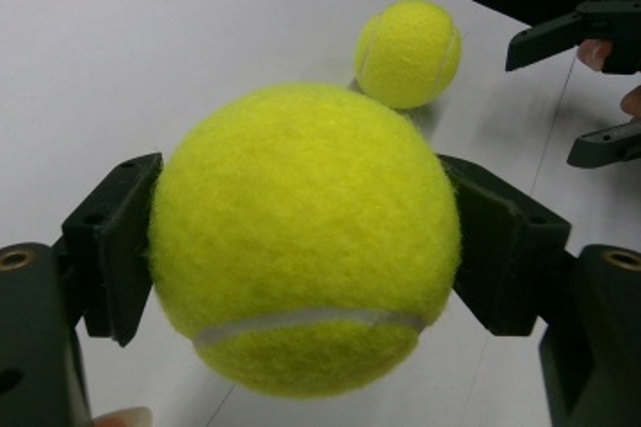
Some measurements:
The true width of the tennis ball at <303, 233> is 5 centimetres.
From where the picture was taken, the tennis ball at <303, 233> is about 5 centimetres away.
